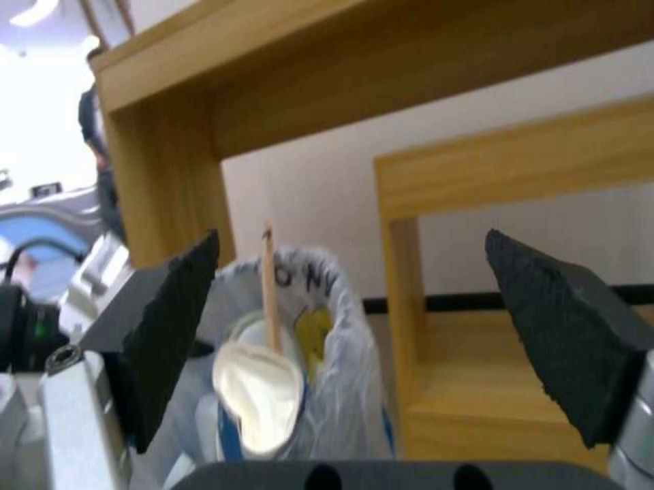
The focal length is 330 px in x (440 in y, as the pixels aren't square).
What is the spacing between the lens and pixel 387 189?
60.1 centimetres

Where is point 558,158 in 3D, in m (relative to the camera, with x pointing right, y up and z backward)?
(0.354, 0.100, -0.507)

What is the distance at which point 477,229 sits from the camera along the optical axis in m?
1.150

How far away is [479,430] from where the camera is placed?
0.636 metres

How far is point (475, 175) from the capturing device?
1.819 feet

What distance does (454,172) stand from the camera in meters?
0.566

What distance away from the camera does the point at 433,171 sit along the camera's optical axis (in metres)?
0.577

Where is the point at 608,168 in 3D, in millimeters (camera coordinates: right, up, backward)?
(414, 85, -487)

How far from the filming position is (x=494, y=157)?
21.28 inches

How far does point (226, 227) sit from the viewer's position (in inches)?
46.00

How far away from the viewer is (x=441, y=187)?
57.7 cm
